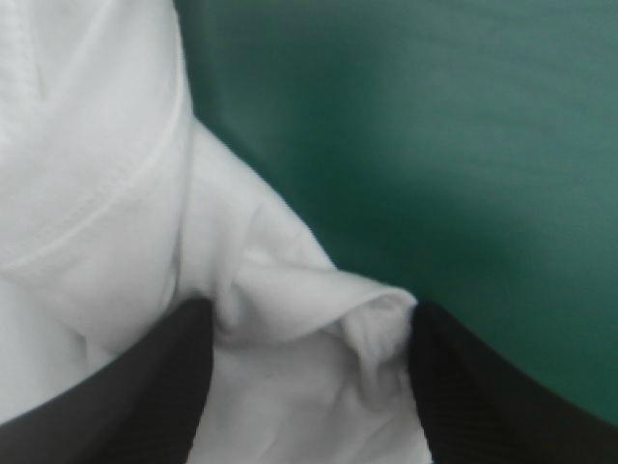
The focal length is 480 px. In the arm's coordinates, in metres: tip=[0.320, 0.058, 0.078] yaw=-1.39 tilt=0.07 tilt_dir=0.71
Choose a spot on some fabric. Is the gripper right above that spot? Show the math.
Fabric: pixel (131, 217)
Spot straight below the gripper: (313, 335)
Error right in the picture: about -0.041 m
Error up in the picture: about 0.034 m
Picture right, in the arm's axes = (cos(yaw), sin(yaw)) = (cos(-1.39), sin(-1.39)) = (0.180, -0.984)
Picture up, in the arm's axes = (-sin(yaw), cos(yaw)) = (0.984, 0.180)
Move = error right * picture right + error up * picture up = -0.041 * (0.180, -0.984) + 0.034 * (0.984, 0.180) = (0.026, 0.046) m
New position = tip + move = (0.320, 0.058) + (0.026, 0.046) = (0.346, 0.104) m
Length of the move = sqrt(0.026^2 + 0.046^2) = 0.053 m
Lined up (within 0.02 m)? 0.053 >= 0.02, so no
